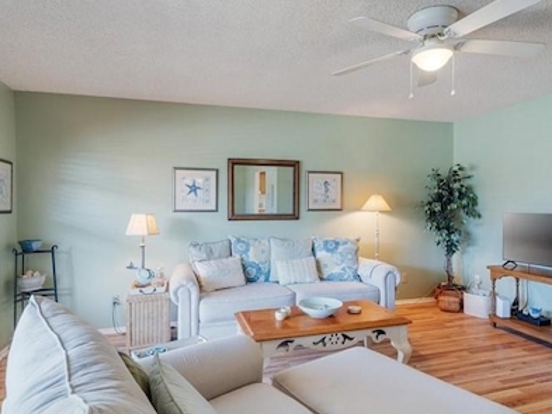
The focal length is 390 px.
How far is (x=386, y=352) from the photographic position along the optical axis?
3.33m

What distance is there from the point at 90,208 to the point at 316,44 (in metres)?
2.73

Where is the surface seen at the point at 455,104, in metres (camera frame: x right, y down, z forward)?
(1.98, -1.12, 4.19)

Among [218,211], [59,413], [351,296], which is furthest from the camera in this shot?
[218,211]

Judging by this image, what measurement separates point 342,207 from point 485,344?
2068 mm

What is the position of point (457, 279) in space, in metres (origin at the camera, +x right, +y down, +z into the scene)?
(2.39, 0.96, 5.01)

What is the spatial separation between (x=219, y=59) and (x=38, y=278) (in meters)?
2.51

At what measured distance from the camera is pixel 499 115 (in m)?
4.39

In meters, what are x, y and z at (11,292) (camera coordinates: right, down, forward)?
(-2.35, 0.77, 3.57)

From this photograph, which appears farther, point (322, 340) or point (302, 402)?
point (322, 340)

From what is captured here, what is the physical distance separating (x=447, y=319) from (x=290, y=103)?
9.57ft

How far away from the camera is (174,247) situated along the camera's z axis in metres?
4.15

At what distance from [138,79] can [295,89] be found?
1.38m

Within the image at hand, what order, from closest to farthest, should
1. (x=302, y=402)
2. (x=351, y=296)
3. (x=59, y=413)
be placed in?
1. (x=59, y=413)
2. (x=302, y=402)
3. (x=351, y=296)

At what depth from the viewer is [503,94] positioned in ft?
12.5

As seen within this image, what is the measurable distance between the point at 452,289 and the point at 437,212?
3.09 feet

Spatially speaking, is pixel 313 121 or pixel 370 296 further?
pixel 313 121

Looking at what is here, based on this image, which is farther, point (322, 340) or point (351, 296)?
point (351, 296)

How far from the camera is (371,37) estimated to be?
8.13 ft

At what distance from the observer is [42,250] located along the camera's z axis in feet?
12.3

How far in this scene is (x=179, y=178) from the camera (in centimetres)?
414

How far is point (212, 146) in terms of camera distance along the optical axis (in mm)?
4247

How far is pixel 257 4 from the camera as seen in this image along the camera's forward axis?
6.92ft
